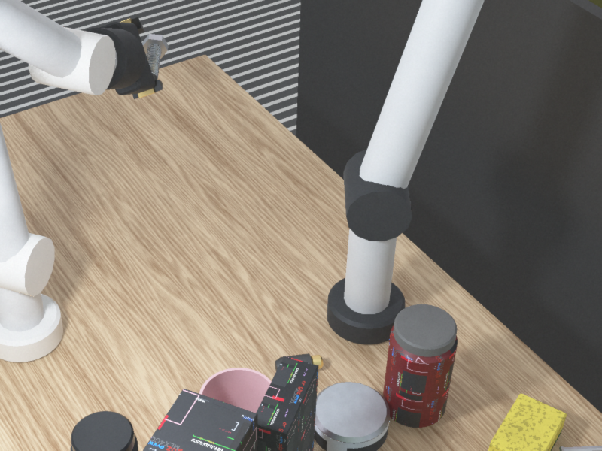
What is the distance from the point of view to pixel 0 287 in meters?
1.19

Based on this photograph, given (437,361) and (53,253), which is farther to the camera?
(53,253)

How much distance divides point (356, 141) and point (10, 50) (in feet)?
2.84

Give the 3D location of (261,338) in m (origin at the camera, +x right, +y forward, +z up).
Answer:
(-0.047, 1.285, -0.135)

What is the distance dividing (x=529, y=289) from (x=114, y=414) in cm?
76.5

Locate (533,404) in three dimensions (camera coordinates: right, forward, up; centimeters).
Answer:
(25.5, 118.1, -19.6)

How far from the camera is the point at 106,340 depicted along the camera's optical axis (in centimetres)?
127.4

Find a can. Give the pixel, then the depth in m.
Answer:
(351,418), 1.152 m

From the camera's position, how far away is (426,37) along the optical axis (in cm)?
103.7

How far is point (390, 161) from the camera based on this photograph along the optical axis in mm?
1127

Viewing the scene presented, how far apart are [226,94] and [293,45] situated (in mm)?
1769

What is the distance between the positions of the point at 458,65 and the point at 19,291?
709mm

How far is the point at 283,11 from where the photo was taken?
140.66 inches

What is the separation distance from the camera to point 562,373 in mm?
1578

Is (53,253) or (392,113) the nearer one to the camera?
(392,113)

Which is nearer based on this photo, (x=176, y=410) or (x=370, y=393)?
(x=176, y=410)

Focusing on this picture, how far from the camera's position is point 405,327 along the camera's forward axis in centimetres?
112.4

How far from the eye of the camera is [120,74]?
1.27 m

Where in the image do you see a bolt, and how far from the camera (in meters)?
(155, 52), 1.461 meters
